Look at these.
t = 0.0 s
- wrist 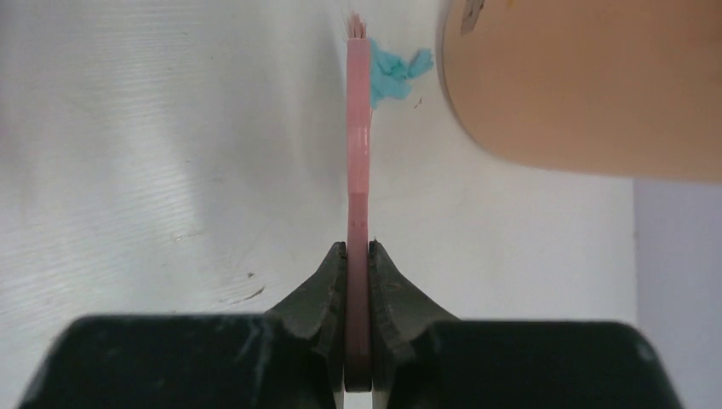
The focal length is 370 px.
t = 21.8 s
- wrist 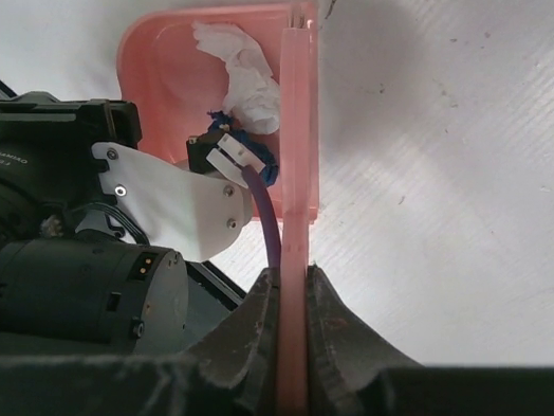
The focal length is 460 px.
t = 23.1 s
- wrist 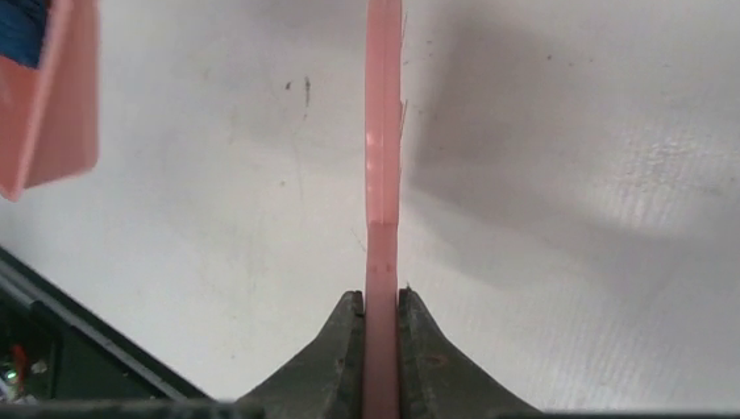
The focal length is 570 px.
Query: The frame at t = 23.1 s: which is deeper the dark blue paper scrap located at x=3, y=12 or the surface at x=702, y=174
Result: The surface at x=702, y=174 lies farther out.
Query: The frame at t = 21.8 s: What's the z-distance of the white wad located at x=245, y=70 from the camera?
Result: Somewhere near 281mm.
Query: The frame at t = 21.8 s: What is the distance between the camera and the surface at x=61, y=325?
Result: Estimated at 138mm.
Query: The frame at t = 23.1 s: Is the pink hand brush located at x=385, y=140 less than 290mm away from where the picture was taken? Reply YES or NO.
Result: YES.
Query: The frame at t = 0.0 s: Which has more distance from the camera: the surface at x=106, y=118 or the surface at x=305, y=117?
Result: I think the surface at x=305, y=117.
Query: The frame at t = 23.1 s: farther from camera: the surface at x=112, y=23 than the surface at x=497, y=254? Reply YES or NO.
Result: YES.
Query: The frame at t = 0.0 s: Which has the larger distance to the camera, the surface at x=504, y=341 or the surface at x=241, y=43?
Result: The surface at x=241, y=43 is further away.
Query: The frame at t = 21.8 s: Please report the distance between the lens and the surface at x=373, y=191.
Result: 302mm from the camera.
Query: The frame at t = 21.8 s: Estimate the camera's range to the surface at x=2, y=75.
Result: Around 403mm.
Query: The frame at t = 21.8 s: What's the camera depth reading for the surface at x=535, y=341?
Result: It's roughly 303mm from the lens.
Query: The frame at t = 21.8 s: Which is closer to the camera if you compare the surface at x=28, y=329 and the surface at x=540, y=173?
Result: The closer one is the surface at x=28, y=329.
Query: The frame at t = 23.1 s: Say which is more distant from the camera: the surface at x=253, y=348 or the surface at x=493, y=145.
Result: The more distant is the surface at x=253, y=348.
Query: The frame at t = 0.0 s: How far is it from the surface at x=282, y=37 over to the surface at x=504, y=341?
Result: Straight line: 293mm.
